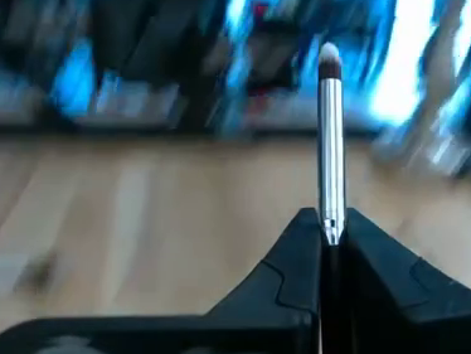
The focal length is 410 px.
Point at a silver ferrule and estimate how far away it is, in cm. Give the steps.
Position in the image: (330, 87)
Edges: (330, 79), (332, 244)
Size in pixels = √((332 - 330)² + (244 - 79)²) = 165 px
Physical size ≈ 4.0 cm
Depth = focal length · physical size / size in pixels = 410 · 4.0 / 165 = 9.9 cm
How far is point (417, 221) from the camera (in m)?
0.44
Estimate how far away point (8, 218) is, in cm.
35.6
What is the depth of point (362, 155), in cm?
59.5
